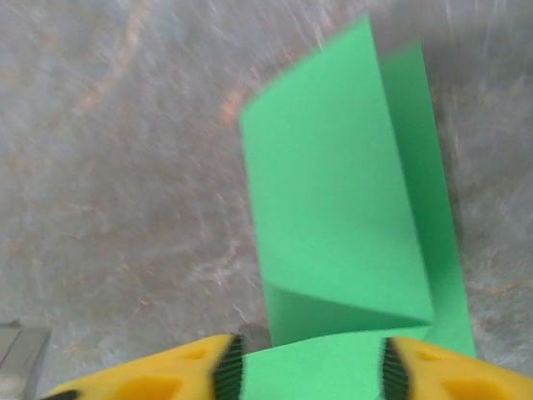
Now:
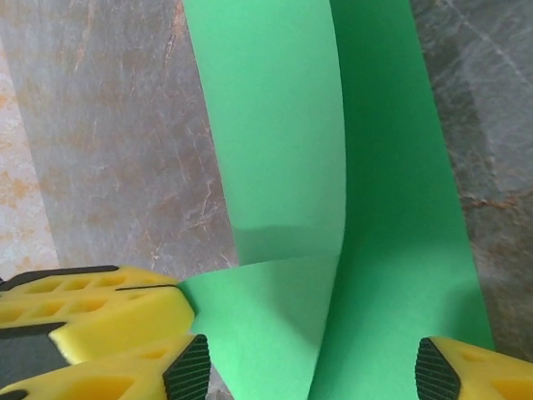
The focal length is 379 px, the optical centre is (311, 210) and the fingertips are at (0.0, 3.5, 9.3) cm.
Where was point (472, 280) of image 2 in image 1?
[469, 340]
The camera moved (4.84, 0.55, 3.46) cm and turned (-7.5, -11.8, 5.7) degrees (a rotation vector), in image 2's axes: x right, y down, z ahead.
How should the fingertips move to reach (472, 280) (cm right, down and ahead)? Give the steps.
In image 1: (469, 340)
Lens distortion: small
Without the rotation = (469, 340) rotated by (7.5, 11.8, -5.7) degrees = (574, 277)
Shift in x = 574 - 472 = 102 px
Pixels from centre = 574 - 311 = 263 px
Depth = (focal length * move right - pixels from centre * move ahead) / shift = (379 * 4.84 - 263 * 3.46) / 102 = (1834.36 - 909.98) / 102 = 924.38 / 102 = 9.1 cm
Right of the camera = (x - centre x) * depth / focal length = (472 - 311) * 9.1 / 379 = 3.9 cm
Down from the camera = (y - centre y) * depth / focal length = (280 - 210) * 9.1 / 379 = 1.7 cm
From the fingertips = (right, down, depth) - fingertips = (3.9, 1.7, 9.1) - (0.0, 3.5, 9.3) = (3.9, -1.8, -0.2) cm
If I closed now, would that point be between the fingertips? maybe
